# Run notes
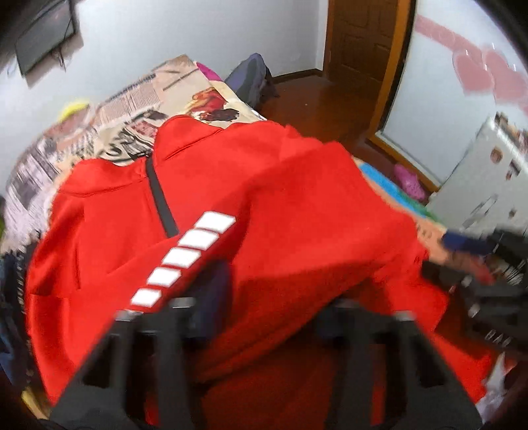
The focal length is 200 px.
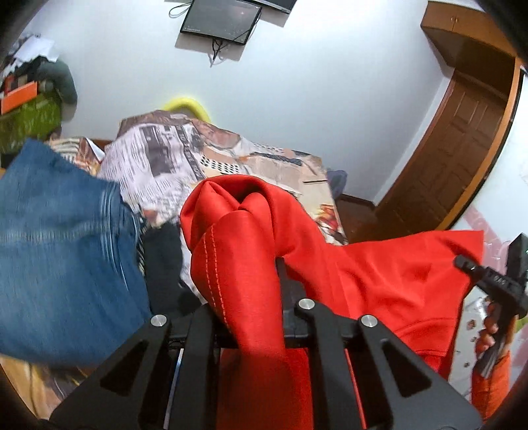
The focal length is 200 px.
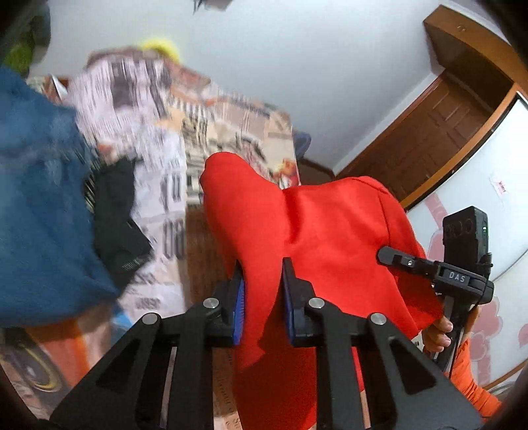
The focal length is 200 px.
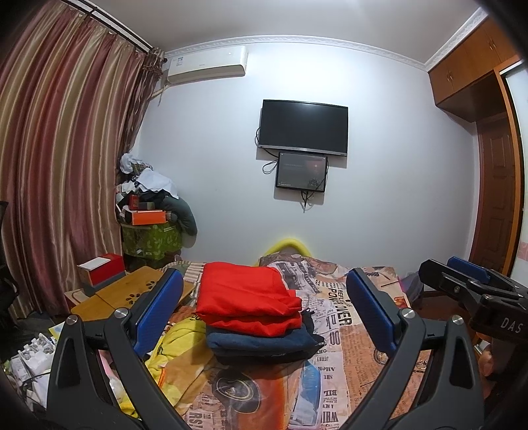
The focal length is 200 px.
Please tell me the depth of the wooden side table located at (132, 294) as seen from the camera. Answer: Roughly 64.0 cm.
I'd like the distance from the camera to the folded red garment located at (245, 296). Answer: The depth is 42.6 cm.
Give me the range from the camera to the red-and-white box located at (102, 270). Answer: Its depth is about 77.1 cm.
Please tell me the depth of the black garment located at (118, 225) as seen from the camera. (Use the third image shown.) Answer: I'd say 20.7 cm.
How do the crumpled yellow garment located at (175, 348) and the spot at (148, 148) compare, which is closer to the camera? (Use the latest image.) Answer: Going with the crumpled yellow garment located at (175, 348).
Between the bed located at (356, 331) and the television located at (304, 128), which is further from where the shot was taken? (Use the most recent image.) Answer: The television, by depth.
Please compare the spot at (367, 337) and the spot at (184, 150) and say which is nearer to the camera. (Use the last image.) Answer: The spot at (367, 337), it seems.
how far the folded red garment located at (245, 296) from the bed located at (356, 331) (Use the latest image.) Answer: Close to 35.7 cm.
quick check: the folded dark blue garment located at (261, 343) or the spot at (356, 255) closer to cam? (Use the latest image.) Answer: I'd say the folded dark blue garment located at (261, 343).
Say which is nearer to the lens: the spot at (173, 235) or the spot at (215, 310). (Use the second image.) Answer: The closer one is the spot at (215, 310).
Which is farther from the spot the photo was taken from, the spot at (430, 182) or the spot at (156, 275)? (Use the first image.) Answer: That's the spot at (430, 182).
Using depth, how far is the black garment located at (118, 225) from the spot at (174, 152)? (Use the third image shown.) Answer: About 15.3 cm.
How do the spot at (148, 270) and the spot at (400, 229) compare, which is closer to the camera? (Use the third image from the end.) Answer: the spot at (148, 270)
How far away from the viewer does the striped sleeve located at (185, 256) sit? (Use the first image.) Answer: The depth is 9.5 cm.
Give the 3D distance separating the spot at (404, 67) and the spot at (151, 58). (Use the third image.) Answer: roughly 200.6 cm
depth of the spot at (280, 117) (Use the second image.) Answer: The spot at (280, 117) sits about 129.1 cm away.
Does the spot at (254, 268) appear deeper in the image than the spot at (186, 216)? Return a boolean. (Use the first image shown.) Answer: false
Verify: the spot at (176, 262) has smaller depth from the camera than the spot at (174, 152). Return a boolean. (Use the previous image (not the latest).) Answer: true
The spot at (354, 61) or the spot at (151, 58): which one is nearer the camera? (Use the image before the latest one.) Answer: Closer: the spot at (151, 58)
